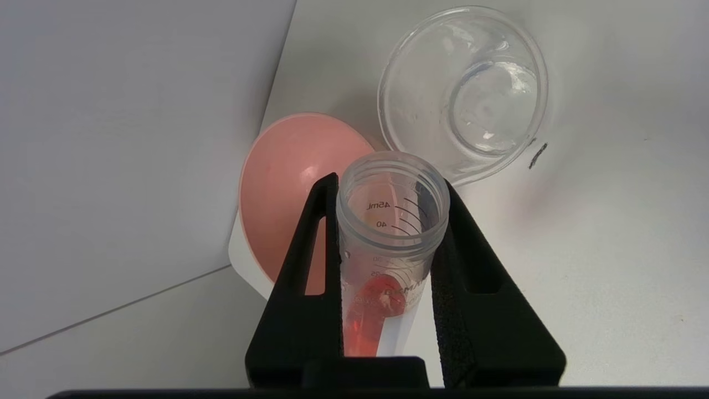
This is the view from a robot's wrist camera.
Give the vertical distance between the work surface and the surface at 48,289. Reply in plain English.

It's 7.3 inches up.

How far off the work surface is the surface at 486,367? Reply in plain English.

Its height is 8.8 inches.

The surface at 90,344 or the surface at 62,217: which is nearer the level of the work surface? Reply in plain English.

The surface at 90,344 is lower.

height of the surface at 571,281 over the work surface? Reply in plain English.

It's 0.0 inches up.

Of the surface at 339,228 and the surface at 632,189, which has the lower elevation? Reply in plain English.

The surface at 632,189 is lower.

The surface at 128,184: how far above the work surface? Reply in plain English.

Its height is 5.2 inches.

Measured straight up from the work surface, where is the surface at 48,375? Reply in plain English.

It's 7.2 inches up.

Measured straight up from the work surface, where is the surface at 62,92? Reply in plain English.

It's 7.1 inches up.

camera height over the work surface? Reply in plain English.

The camera is at 11.1 inches.

